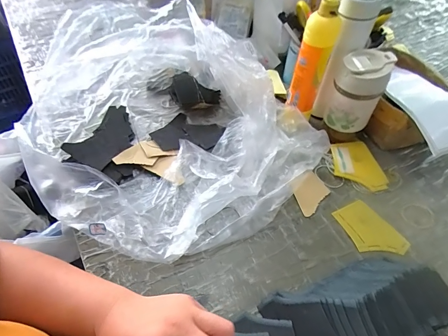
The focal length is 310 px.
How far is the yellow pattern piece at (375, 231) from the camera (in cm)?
50.0
